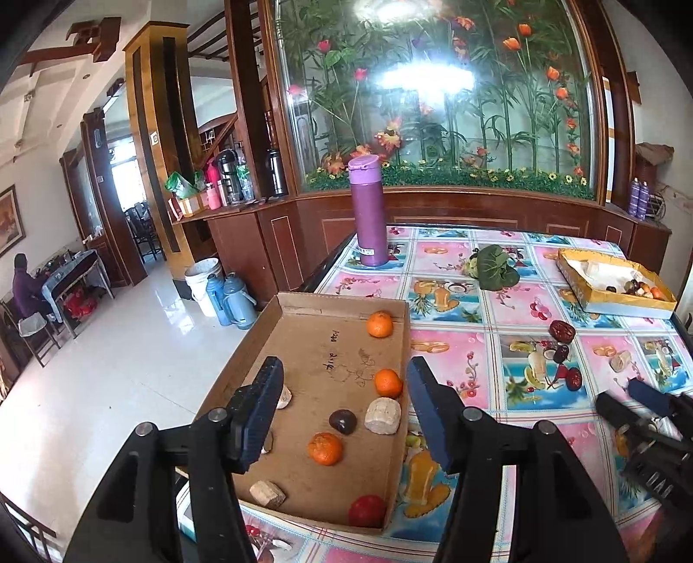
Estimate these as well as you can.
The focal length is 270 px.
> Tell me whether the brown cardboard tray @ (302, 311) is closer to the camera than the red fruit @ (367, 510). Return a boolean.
false
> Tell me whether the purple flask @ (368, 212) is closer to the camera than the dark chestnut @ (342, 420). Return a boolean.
false
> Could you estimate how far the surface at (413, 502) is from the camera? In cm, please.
about 17.4 cm
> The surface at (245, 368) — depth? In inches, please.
about 12.7 in
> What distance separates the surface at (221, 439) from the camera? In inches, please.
about 2.6 in
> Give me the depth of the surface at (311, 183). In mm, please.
about 1443 mm
